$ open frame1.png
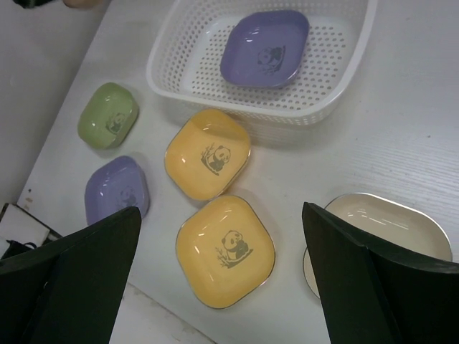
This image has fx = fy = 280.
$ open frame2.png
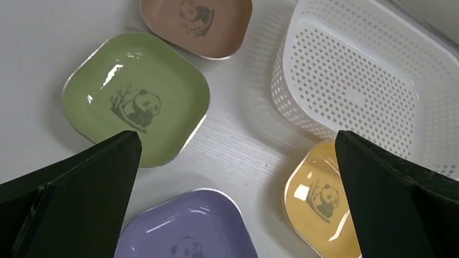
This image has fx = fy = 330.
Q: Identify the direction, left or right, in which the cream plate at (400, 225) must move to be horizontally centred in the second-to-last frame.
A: Left.
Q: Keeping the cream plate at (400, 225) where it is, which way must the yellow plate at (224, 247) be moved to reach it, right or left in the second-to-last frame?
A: Right.
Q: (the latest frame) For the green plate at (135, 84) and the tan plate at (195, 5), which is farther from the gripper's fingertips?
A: The tan plate.
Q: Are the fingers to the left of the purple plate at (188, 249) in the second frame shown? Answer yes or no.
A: No.
